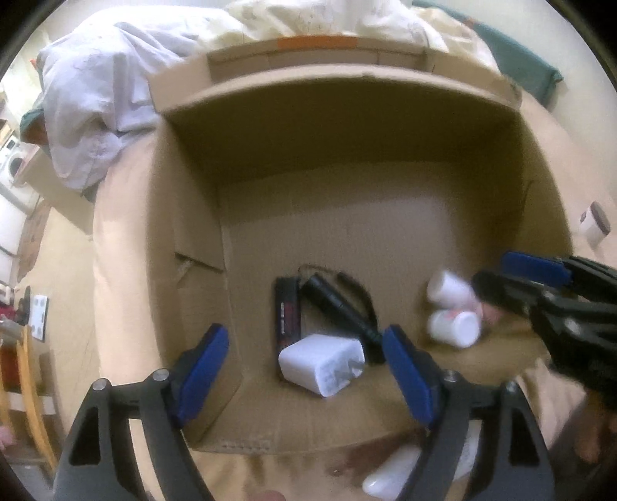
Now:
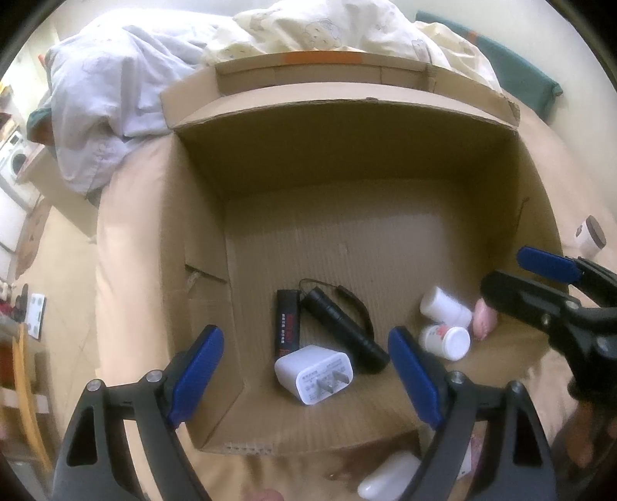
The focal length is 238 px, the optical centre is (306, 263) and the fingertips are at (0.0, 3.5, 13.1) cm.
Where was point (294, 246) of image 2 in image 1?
[293, 231]
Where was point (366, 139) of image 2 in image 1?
[364, 119]
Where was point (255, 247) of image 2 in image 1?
[252, 233]
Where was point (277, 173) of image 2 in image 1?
[272, 156]
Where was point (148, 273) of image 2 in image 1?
[143, 264]
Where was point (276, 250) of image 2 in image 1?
[274, 236]
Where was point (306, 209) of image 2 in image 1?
[304, 193]
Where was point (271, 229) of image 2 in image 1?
[268, 214]
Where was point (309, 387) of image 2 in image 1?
[327, 377]
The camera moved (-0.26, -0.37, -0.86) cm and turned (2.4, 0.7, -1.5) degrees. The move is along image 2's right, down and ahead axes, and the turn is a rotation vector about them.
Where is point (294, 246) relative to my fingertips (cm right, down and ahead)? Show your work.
In image 1: (293, 231)
Lens distortion: small
Without the rotation = (293, 231) rotated by (-2.4, -0.7, 1.5) degrees = (291, 241)
Shift in y = 241 - 246 = -5 px, too small to triangulate
Estimated depth ~ 20.2 cm
Right of the camera = (x - centre x) * depth / focal length = (294 - 306) * 20.2 / 238 = -1.0 cm
Down from the camera = (y - centre y) * depth / focal length = (246 - 263) * 20.2 / 238 = -1.4 cm
Offset = (right, down, depth) - fingertips = (-1.0, -1.4, 20.2) - (0.0, 3.5, 13.1) = (-1.0, -4.9, 7.1) cm
Between the fingers? no
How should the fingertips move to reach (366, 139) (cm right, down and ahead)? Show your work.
In image 1: (364, 119)
Lens distortion: too large to triangulate
Estimated depth ~ 15.2 cm
Right of the camera ~ 4.4 cm
Down from the camera ~ -9.0 cm
Offset = (right, down, depth) - fingertips = (4.4, -9.0, 15.2) - (0.0, 3.5, 13.1) = (4.4, -12.5, 2.1) cm
Between the fingers? no
